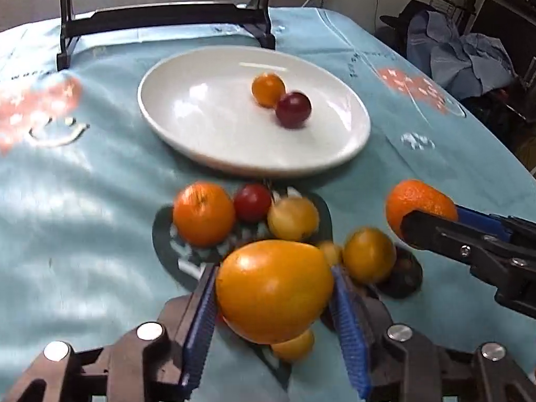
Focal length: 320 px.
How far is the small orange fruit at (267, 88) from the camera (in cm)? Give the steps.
Actual span: about 4.1 cm
Endpoints: (256, 103), (278, 75)
Span in the image = sqrt((278 - 256)^2 + (103 - 75)^2) = 36 px
Distance from the camera = focal length * actual span / span in the image = 320 * 4.1 / 36 = 36.4 cm
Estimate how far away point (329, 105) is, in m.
0.40
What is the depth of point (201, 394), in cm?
16.0
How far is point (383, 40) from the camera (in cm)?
134.2
